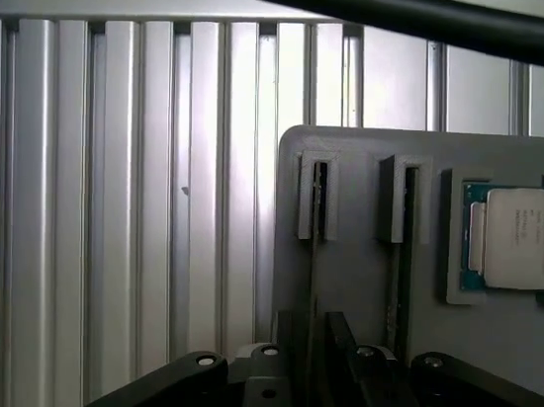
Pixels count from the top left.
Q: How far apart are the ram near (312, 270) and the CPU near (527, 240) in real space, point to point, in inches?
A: 3.6 inches
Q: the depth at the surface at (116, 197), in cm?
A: 18.2 centimeters
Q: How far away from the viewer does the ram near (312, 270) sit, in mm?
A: 162 millimeters
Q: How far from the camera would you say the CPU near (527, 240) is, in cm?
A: 15.9 centimeters
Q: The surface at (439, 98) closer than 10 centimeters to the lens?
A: no
